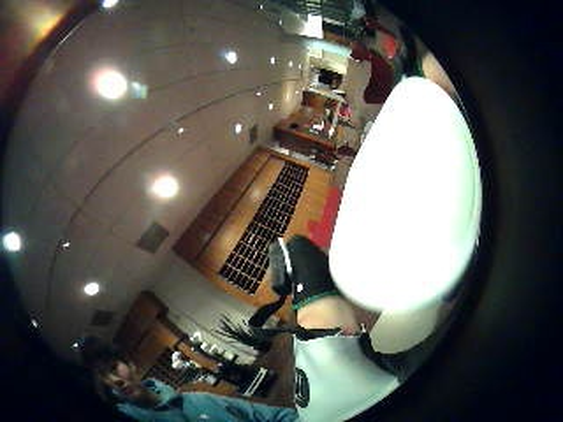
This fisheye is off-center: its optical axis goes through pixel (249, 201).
the depth at the spot at (153,241) (m)? Return JSON. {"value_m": 2.34}
the depth at the spot at (194,160) (m)? Return JSON. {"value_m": 2.41}
the depth at the spot at (220,143) (m)? Return JSON. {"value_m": 2.77}
What's the range from the camera to the spot at (152,229) (m)? Return JSON. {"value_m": 2.20}
Of the spot at (210,106) and the spot at (280,204), which sits deeper in the scene? Return JSON. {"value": "spot at (280,204)"}
Tell me the distance from the viewpoint to the spot at (196,116). Use m. Return JSON. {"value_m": 1.94}
The spot at (153,241) is how far from the spot at (280,204) (m)? Return JSON. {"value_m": 3.06}
Length of the straight line joining the spot at (220,143) and the spot at (152,229) (m)? Return JSON. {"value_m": 2.24}
